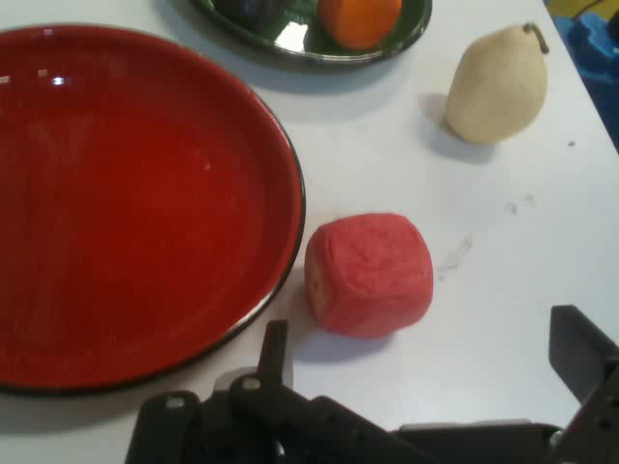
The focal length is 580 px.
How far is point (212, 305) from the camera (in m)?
0.324
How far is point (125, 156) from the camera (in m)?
0.368
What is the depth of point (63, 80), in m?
0.372
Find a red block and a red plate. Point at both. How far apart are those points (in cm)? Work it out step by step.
Red block: at (370, 274), depth ≈ 30.1 cm
Red plate: at (126, 193), depth ≈ 35.4 cm
Difference across the image ≈ 14.9 cm
Depth difference = 35.4 - 30.1 = 5.3 cm
Straight-line distance = √(difference across the image² + depth difference²) = √(14.9² + 5.3²) = 15.8 cm
